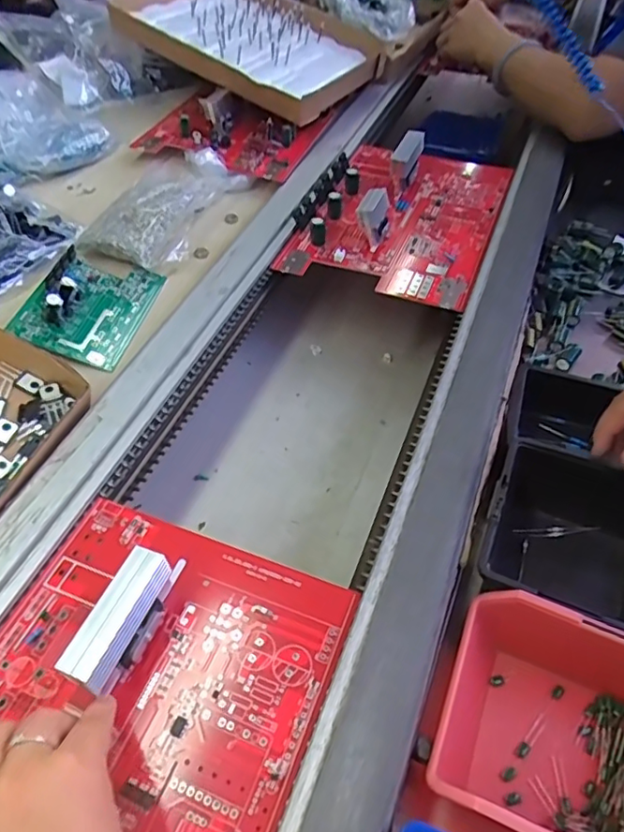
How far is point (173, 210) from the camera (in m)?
0.611
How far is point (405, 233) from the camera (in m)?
0.613
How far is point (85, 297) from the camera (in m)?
0.519
